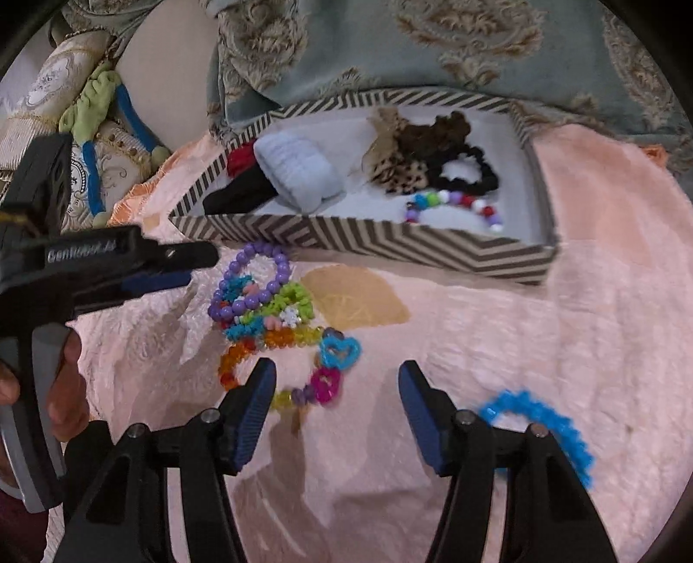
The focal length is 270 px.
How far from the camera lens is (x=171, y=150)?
0.618 metres

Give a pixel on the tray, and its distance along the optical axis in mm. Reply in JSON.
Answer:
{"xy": [347, 238], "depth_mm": 160}

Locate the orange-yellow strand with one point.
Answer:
[268,338]

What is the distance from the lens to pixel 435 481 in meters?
0.089

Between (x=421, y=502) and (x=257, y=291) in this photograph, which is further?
(x=257, y=291)

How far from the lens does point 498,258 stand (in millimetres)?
120

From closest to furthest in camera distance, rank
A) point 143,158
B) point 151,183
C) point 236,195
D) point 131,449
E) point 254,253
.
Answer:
point 131,449, point 254,253, point 236,195, point 151,183, point 143,158

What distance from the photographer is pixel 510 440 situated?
0.062m

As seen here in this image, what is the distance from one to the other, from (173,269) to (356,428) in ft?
0.430

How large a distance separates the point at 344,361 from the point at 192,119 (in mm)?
729

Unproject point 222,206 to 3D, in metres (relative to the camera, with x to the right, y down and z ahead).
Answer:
(-0.106, -0.084, 0.224)

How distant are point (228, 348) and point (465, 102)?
33.7cm

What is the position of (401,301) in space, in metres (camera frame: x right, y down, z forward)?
(0.038, 0.003, 0.147)

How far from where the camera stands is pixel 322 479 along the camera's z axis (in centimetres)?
10.2

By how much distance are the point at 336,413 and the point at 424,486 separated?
56 mm

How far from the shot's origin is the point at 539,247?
3.99 inches

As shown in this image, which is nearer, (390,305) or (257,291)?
(390,305)

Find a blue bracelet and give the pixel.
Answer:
(537,415)

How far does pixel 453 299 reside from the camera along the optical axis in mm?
138

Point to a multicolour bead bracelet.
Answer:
[454,206]

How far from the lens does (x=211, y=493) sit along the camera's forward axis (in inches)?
1.78
